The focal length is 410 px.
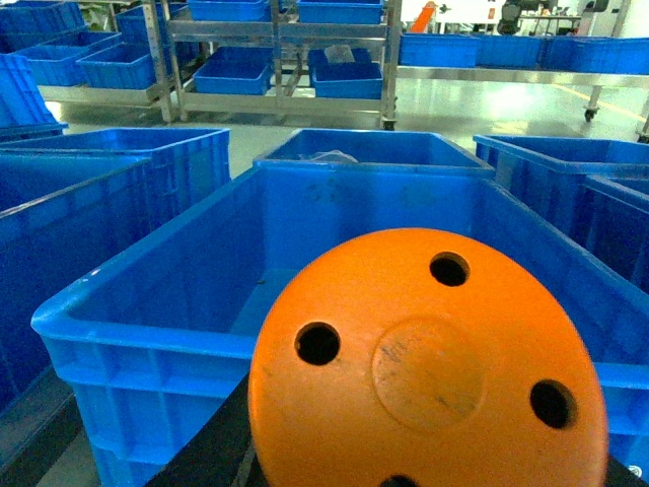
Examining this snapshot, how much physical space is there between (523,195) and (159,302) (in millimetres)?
640

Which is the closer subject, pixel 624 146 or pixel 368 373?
pixel 368 373

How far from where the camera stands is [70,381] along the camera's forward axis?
0.629ft

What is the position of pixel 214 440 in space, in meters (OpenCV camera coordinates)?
(-0.020, 0.033, 0.070)

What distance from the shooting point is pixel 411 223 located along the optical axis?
0.57 meters

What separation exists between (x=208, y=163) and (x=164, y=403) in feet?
2.46

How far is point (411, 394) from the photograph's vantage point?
0.07 meters

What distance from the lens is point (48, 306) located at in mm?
197

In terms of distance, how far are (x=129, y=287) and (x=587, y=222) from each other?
22.41 inches

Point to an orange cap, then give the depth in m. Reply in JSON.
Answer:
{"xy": [426, 365], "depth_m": 0.066}

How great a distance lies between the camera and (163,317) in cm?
29.7

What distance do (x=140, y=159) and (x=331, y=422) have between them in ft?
2.03

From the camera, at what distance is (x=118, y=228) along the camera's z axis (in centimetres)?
51.5

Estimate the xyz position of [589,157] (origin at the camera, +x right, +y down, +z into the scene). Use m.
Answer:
(0.611, -0.226, 0.957)

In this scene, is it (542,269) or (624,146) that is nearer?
(542,269)

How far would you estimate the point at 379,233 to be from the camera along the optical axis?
8.4cm

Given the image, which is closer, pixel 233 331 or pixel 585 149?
pixel 233 331

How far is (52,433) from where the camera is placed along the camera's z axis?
31.6 cm
